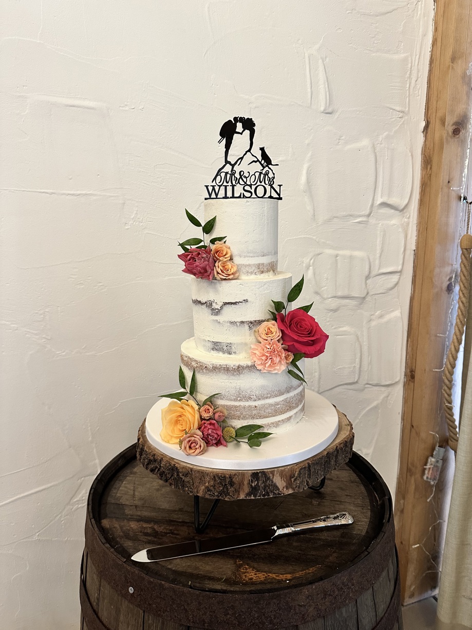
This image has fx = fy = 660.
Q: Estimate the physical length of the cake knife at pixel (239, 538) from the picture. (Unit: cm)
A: 37.6 cm
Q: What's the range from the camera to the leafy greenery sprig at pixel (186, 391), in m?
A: 1.170 m
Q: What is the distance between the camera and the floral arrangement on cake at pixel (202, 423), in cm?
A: 111.0 cm
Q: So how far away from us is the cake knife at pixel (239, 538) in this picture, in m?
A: 1.118 m
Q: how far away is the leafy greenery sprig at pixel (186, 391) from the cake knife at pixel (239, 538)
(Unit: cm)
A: 26.8 cm
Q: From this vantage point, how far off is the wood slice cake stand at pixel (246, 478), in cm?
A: 105.3 cm
